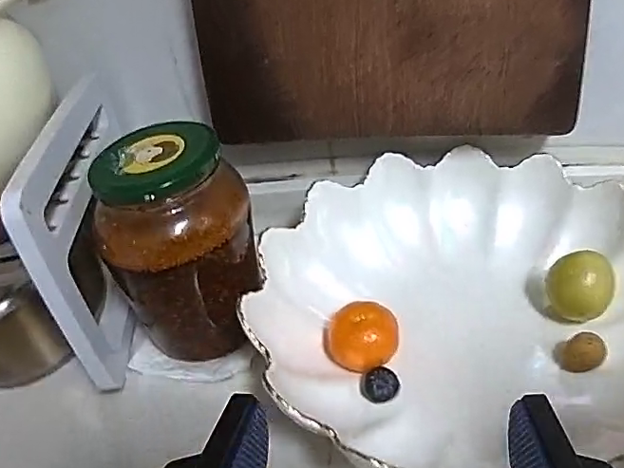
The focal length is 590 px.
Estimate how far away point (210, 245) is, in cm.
32.6
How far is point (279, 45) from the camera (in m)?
0.369
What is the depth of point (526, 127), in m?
0.408
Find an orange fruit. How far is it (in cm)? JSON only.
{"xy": [365, 331], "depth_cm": 35.0}
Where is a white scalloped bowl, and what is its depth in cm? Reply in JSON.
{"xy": [454, 245], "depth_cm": 44.5}
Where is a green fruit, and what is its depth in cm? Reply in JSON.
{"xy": [581, 279], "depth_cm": 36.2}
